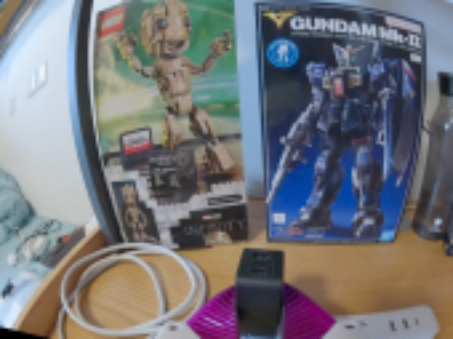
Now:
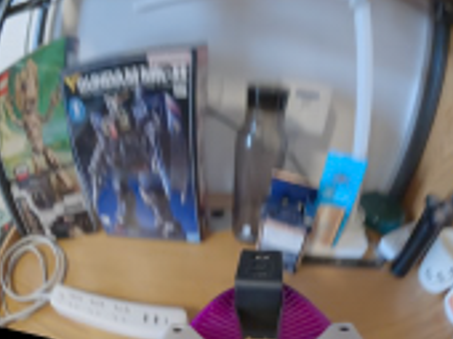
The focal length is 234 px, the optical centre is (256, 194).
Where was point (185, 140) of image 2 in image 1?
[416, 111]
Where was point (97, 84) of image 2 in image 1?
[323, 29]
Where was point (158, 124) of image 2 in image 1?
[394, 86]
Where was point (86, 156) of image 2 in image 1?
[282, 119]
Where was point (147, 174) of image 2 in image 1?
[369, 149]
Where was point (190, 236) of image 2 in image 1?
[385, 233]
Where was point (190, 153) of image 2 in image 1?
[418, 125]
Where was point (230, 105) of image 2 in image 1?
hidden
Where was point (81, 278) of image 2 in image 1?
hidden
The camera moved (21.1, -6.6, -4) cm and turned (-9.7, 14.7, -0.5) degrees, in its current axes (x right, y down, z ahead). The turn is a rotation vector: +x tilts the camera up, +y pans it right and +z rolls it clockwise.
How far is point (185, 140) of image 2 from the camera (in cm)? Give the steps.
In image 1: (416, 111)
Lens distortion: too large to triangulate
Depth ≈ 26.4 cm
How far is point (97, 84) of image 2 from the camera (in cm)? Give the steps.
In image 1: (323, 29)
Lens distortion: too large to triangulate
Depth ≈ 20.2 cm
